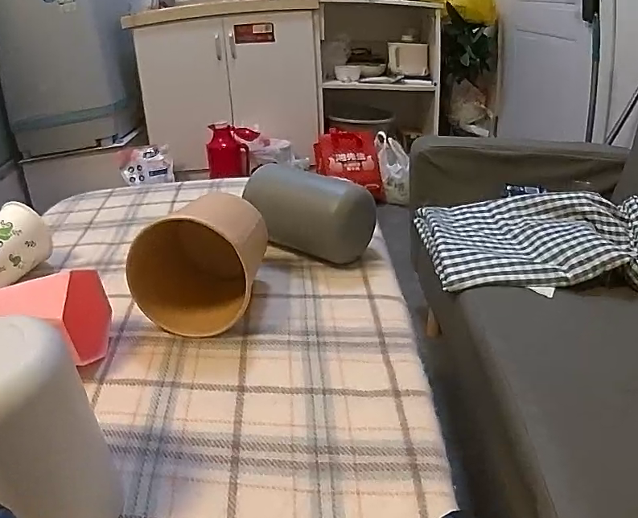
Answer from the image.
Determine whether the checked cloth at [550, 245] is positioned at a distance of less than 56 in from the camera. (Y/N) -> Y
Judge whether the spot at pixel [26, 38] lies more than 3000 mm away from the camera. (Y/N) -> N
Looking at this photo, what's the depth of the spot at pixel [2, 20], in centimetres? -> 154.3 cm
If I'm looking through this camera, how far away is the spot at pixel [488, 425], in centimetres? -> 63.7 cm
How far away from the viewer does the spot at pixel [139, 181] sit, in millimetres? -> 1870 mm
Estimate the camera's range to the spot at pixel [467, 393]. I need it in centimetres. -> 73.8 cm
